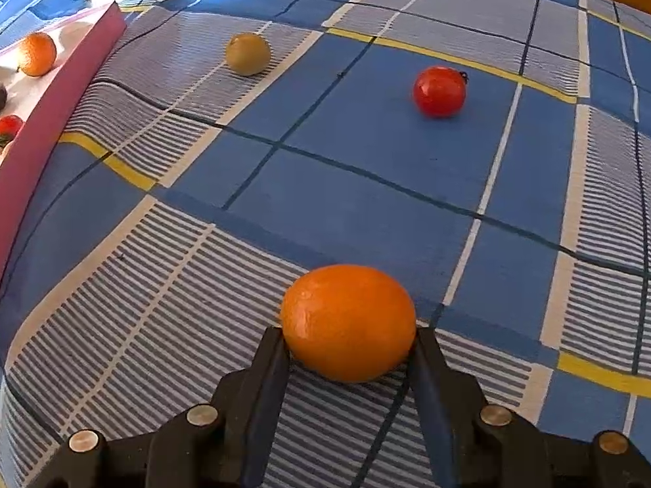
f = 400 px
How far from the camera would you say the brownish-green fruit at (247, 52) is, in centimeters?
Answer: Approximately 20.4 centimeters.
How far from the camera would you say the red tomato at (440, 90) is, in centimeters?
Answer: Approximately 18.0 centimeters.
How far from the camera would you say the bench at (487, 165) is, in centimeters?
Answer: Approximately 17.3 centimeters.
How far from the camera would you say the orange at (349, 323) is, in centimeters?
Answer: Approximately 10.6 centimeters.
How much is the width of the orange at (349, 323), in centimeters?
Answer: Best guess: 3.9 centimeters.
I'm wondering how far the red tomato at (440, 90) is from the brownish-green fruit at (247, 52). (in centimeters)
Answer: That's roughly 10.7 centimeters.
